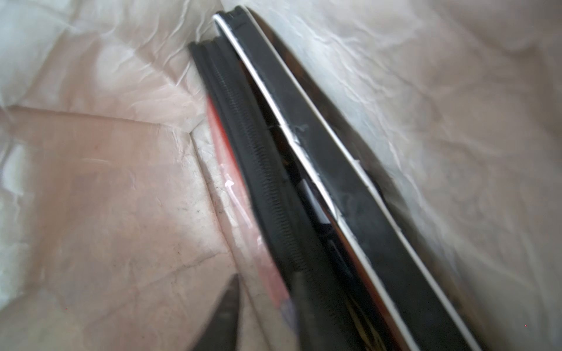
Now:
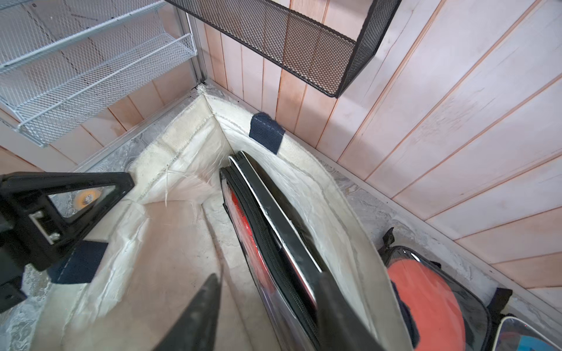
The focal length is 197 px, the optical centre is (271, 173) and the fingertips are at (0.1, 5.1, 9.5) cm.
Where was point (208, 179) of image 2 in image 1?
[178, 75]
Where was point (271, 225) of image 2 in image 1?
[301, 163]
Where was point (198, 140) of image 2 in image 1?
out of view
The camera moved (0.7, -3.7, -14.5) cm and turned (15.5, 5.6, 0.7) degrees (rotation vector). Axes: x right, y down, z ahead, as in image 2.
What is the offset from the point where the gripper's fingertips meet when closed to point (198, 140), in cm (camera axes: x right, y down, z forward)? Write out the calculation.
In image 1: out of view, so can't triangulate
Depth ≈ 22.2 cm
Right of the camera ≈ -8.3 cm
Down from the camera ≈ -3.5 cm
From the fingertips = (right, down, depth) − fingertips = (-8.3, -3.5, 22.2) − (0.1, 5.1, 9.5) = (-8.4, -8.6, 12.7) cm
Between the fingers? no
